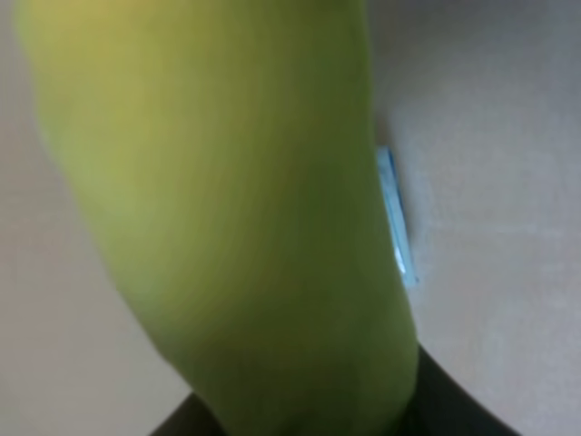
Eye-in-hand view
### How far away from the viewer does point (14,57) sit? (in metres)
0.263 m from the camera.

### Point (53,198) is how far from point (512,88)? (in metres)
It comes to 0.235 m.

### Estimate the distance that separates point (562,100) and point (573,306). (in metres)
Roughly 0.109 m in a straight line.

